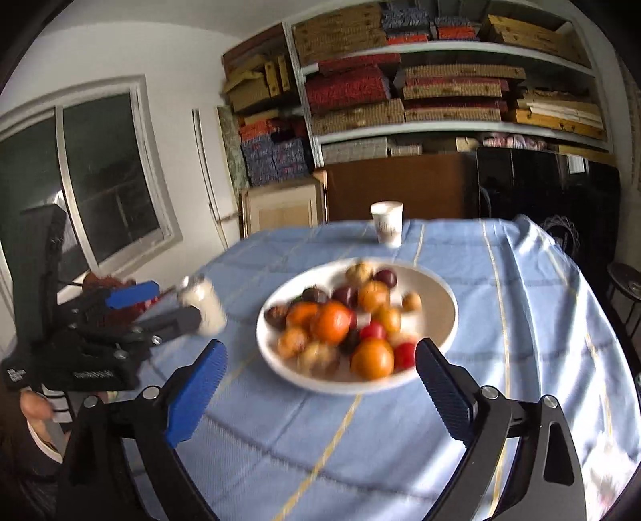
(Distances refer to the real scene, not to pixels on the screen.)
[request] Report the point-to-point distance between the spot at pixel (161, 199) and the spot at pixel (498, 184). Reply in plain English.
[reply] Straight-line distance, the spot at pixel (161, 199) to the spot at pixel (498, 184): 1870 mm.
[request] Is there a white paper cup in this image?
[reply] Yes
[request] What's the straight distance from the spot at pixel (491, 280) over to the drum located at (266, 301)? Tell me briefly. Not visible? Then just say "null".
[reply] null
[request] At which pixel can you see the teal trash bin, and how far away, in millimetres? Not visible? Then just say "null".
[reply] null
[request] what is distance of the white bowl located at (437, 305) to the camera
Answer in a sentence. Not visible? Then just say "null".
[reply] The distance between the camera and the white bowl located at (437, 305) comes out to 297 mm.
